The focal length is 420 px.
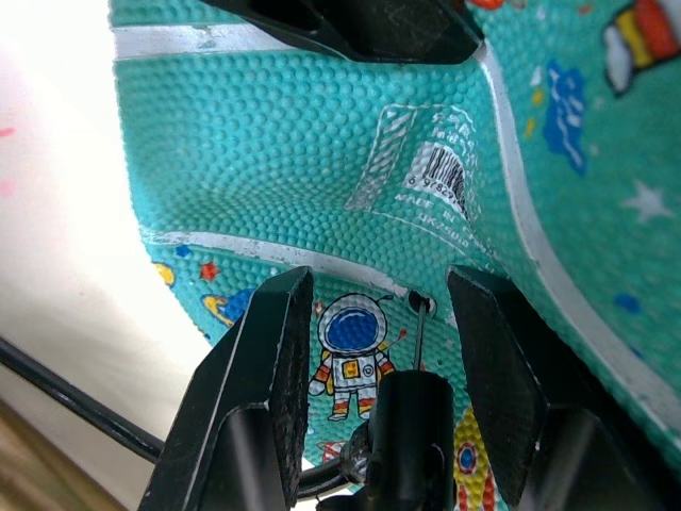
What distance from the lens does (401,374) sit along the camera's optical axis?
0.277 ft

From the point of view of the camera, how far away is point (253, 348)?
0.066m

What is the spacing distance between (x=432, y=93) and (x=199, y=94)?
4.7cm

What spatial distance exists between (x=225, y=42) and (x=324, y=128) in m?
0.025

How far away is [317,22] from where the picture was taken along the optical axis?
6.9 cm

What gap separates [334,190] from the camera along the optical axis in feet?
0.329

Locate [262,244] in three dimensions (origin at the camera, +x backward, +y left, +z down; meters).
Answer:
(-0.105, 0.020, -0.002)

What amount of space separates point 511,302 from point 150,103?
0.084 m

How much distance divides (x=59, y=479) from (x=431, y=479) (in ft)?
0.473

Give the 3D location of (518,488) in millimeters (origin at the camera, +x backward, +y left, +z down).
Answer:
(-66, -28, 38)

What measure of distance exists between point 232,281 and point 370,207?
0.136 feet

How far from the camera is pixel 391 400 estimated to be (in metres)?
0.082

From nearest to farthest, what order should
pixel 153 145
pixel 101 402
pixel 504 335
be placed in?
1. pixel 504 335
2. pixel 153 145
3. pixel 101 402

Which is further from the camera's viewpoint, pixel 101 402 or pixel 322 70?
pixel 101 402

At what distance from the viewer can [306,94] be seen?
8.3cm

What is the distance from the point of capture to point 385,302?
0.119 metres

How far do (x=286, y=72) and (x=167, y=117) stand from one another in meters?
0.029

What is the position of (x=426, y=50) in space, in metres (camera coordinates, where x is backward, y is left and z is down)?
(-0.073, -0.015, -0.036)

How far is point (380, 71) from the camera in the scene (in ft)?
0.264

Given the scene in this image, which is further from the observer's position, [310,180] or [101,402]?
[101,402]

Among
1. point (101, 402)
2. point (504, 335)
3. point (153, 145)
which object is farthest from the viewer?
point (101, 402)

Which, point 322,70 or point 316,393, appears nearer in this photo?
point 322,70

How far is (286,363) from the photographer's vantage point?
0.070 metres
